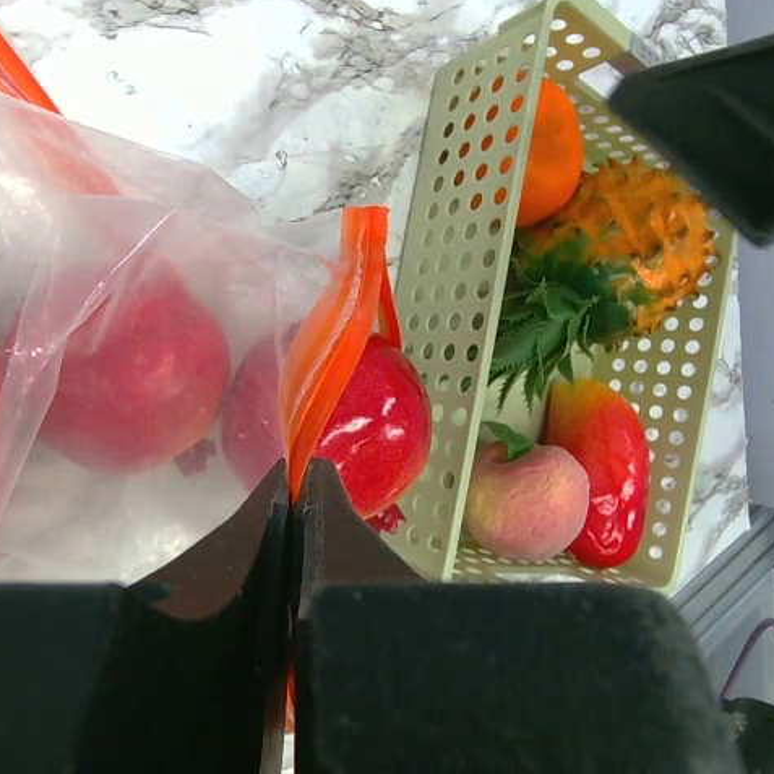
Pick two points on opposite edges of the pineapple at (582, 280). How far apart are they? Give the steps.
Actual size: about 8.0 cm
Endpoints: (536, 225), (630, 337)
Apparent size = sqrt((630 - 536)^2 + (337 - 225)^2) = 146 px
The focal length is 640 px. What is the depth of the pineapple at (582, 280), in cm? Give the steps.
Distance = focal length * actual size / apparent size = 640 * 8.0 / 146 = 35.1 cm
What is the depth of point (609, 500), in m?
0.381
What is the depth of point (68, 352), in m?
0.225
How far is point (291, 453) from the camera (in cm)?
13.4
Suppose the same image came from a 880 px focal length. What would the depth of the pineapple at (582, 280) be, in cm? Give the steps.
Distance = focal length * actual size / apparent size = 880 * 8.0 / 146 = 48.2 cm
